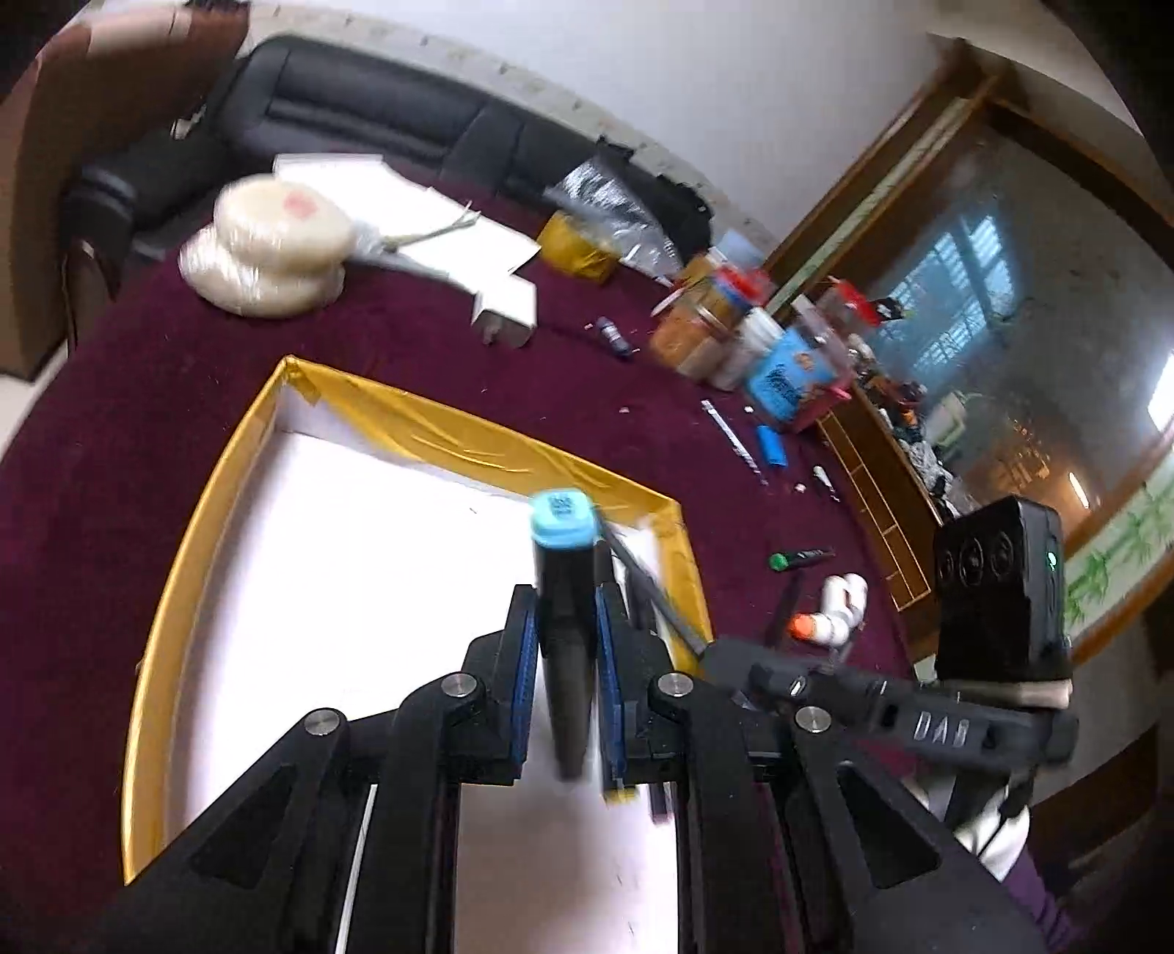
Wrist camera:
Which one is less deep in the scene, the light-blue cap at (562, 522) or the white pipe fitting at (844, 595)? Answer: The light-blue cap
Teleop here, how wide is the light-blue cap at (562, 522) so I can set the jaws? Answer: Approximately 1.5 cm
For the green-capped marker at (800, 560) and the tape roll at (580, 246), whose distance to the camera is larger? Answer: The tape roll
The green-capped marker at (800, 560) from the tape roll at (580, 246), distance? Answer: Approximately 43.0 cm
